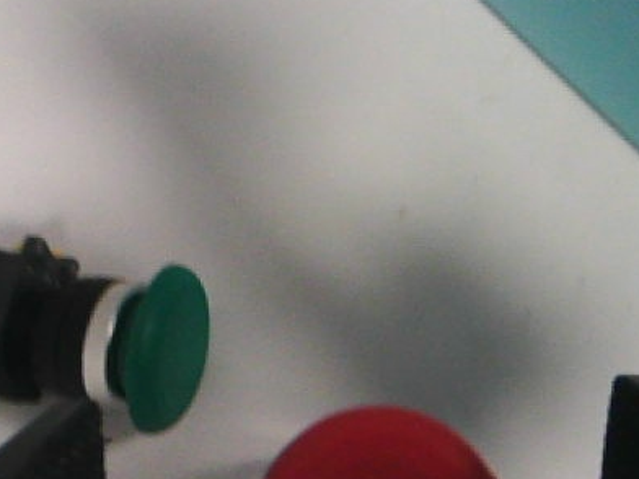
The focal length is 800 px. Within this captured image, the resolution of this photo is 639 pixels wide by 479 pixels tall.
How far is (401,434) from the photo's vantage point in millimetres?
124

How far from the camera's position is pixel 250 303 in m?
0.212

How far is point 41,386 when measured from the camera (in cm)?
18.6

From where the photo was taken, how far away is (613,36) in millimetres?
176

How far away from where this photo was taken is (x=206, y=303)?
7.95 inches

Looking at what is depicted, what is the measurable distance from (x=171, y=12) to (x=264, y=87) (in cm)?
3.9

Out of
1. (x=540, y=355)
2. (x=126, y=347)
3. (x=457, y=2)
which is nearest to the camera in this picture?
(x=126, y=347)

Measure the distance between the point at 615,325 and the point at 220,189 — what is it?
0.111 metres

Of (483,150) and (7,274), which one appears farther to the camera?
(483,150)

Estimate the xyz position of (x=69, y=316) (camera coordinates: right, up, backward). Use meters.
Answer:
(-0.056, -0.017, -0.186)

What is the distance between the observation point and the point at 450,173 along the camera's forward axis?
0.218 meters

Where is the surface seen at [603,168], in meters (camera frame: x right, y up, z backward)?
(0.078, 0.019, -0.213)

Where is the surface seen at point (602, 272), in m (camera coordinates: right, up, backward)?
(0.074, -0.009, -0.205)

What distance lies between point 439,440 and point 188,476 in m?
0.096

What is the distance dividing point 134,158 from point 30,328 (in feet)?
0.201

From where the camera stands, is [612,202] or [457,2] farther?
[457,2]

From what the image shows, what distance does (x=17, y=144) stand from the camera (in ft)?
0.766

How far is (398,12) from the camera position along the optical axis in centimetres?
23.4

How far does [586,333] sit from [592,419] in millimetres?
21

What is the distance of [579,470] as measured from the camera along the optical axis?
19.2cm

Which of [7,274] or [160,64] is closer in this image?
[7,274]

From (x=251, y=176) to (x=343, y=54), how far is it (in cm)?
4.6

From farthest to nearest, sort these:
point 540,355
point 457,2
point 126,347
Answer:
point 457,2, point 540,355, point 126,347
